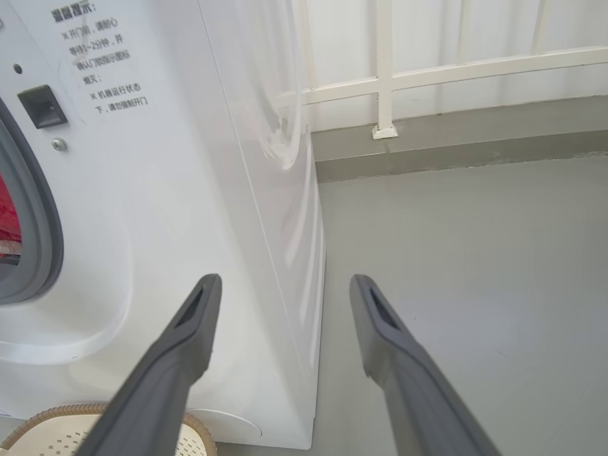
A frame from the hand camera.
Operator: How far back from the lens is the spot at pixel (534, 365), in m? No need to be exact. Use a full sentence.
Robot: In this image, the depth of the spot at pixel (534, 365) is roughly 0.49 m.
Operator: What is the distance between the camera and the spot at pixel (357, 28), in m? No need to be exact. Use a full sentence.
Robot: The distance from the camera to the spot at pixel (357, 28) is 1.02 m.
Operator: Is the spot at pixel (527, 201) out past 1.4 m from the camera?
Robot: No.
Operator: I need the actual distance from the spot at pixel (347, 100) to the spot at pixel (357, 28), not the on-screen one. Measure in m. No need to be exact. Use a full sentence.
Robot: The spot at pixel (347, 100) and the spot at pixel (357, 28) are 0.21 m apart.
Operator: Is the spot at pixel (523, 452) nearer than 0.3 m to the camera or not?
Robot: No.
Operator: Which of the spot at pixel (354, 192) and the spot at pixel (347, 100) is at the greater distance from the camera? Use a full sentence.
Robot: Of the spot at pixel (354, 192) and the spot at pixel (347, 100), the one with the larger depth is the spot at pixel (347, 100).
